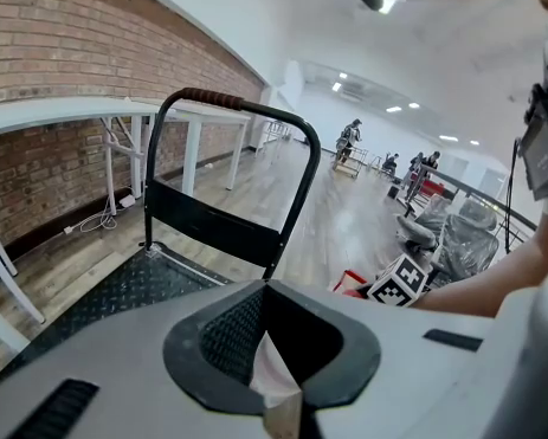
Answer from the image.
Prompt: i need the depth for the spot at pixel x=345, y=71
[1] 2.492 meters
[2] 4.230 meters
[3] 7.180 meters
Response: 1

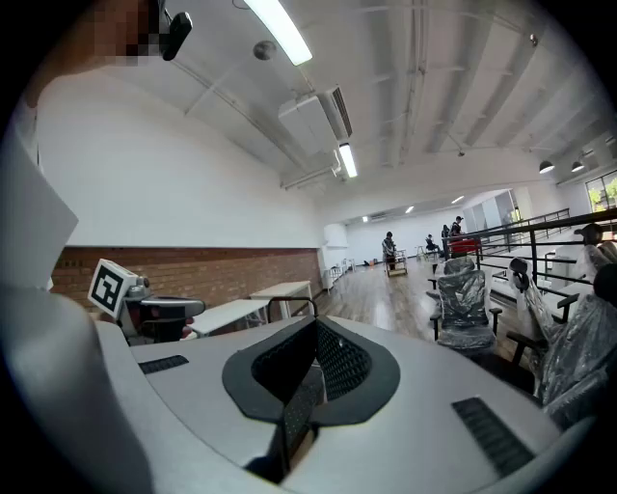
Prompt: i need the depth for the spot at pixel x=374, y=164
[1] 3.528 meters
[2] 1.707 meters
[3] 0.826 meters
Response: 1

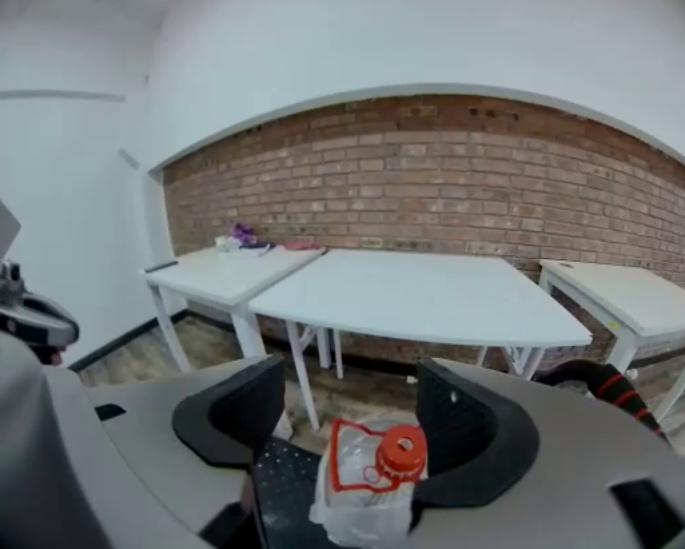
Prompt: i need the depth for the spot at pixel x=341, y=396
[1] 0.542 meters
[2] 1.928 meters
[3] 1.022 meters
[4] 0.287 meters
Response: 3

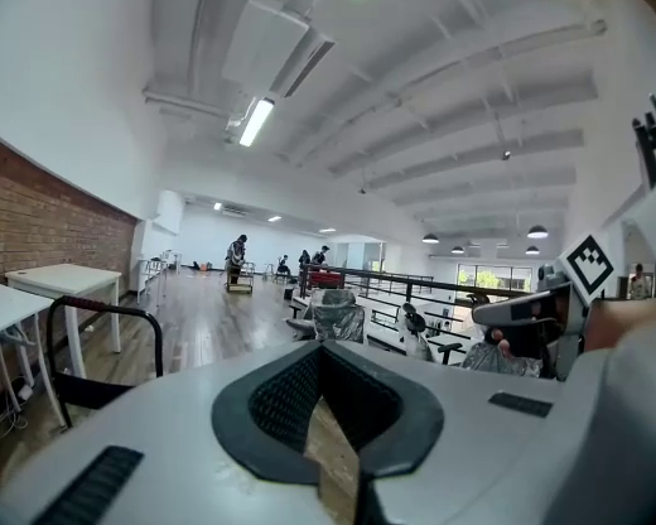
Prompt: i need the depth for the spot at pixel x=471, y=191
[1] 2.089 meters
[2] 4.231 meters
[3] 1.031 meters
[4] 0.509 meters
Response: 2

